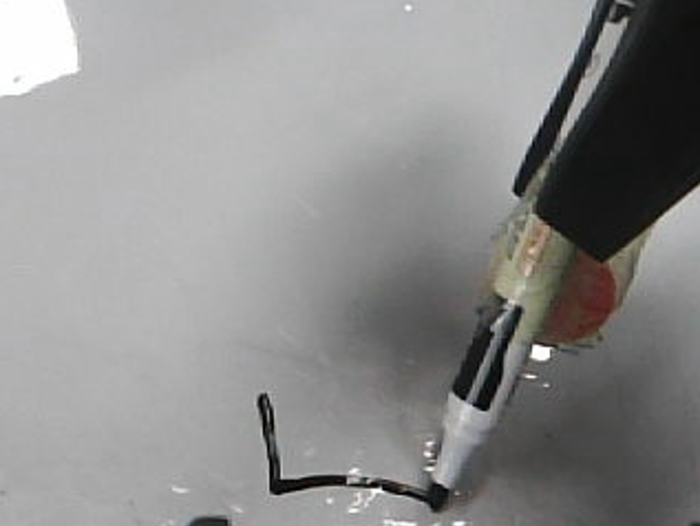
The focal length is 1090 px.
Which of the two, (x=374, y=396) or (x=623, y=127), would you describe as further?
(x=374, y=396)

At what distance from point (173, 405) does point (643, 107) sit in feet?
0.411

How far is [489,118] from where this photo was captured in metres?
0.347

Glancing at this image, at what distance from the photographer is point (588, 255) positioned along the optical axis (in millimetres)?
248

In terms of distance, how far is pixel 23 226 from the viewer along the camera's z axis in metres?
0.254

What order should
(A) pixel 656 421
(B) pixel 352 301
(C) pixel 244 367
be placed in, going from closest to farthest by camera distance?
(C) pixel 244 367, (B) pixel 352 301, (A) pixel 656 421

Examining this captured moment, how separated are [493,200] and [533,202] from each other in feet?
0.254

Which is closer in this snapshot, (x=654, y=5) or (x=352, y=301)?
(x=654, y=5)

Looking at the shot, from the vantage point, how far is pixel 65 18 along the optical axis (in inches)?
11.07

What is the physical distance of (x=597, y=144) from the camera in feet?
0.773

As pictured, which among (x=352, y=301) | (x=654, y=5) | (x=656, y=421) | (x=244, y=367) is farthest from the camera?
(x=656, y=421)

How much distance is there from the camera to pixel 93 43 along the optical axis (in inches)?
11.13

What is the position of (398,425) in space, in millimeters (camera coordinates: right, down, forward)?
(13, 42, 283)

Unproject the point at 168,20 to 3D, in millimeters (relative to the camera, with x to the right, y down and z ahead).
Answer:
(-48, -64, 298)

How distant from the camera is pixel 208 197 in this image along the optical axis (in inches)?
11.11

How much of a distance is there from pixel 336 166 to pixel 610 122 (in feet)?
0.314

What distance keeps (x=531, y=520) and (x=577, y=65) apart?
0.122 m

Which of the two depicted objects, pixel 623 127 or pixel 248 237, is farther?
pixel 248 237

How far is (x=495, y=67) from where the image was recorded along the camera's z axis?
0.359 meters

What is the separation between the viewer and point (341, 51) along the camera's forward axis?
12.85 inches

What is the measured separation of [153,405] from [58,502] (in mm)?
30

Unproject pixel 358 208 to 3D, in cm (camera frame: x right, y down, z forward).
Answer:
(0.3, -1.5, 30.5)

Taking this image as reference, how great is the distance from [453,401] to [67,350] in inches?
3.84
